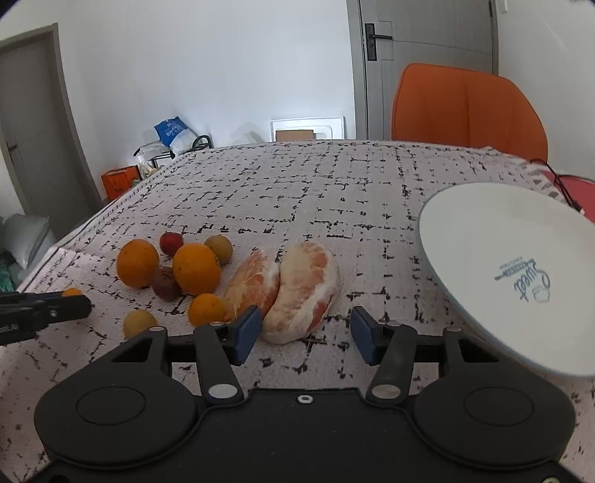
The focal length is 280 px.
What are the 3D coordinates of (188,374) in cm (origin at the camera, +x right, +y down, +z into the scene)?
(-7.0, 7.7, 14.2)

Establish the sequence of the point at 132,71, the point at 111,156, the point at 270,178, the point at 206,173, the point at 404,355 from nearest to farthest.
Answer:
the point at 404,355, the point at 270,178, the point at 206,173, the point at 132,71, the point at 111,156

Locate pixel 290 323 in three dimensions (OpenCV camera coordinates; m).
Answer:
(-0.009, 0.045, 0.156)

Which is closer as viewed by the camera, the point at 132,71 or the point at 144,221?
the point at 144,221

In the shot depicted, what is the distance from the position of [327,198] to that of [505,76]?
156.9 centimetres

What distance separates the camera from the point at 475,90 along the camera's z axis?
57.0 cm

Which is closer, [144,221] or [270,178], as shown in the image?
[144,221]

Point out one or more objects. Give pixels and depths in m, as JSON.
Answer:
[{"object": "white bowl", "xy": [513, 268], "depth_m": 0.176}, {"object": "orange chair", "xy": [465, 108], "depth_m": 0.593}]

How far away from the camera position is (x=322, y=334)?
0.163 meters

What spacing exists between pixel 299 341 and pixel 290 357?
12 millimetres

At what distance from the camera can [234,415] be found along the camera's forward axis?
4.9cm

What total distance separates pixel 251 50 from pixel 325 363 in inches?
70.72

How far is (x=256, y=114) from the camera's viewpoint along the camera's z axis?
1.637 m

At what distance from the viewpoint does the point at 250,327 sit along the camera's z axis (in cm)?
10.9

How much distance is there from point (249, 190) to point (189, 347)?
263mm

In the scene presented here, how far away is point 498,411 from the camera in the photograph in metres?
0.041

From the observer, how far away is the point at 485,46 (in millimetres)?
1023

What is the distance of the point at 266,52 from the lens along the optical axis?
1.371m
